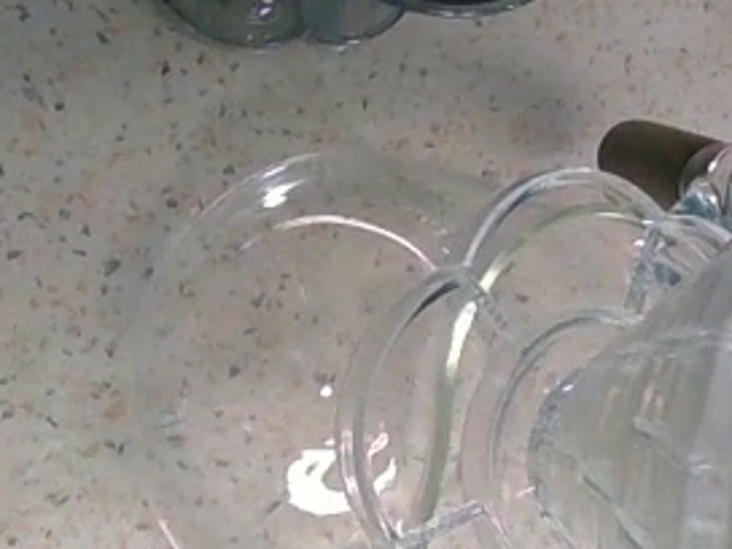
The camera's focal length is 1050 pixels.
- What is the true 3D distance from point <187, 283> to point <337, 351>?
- I'd say 4.4 centimetres.
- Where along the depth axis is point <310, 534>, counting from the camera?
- Roughly 27.6 centimetres.
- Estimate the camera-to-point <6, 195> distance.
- Looks like 24.4 centimetres.
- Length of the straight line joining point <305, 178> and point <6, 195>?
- Looks like 7.1 centimetres.
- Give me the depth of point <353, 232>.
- I'd estimate 28.4 centimetres.
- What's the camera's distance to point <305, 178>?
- Maybe 27.8 centimetres.
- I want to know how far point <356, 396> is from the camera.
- About 27.7 centimetres from the camera.
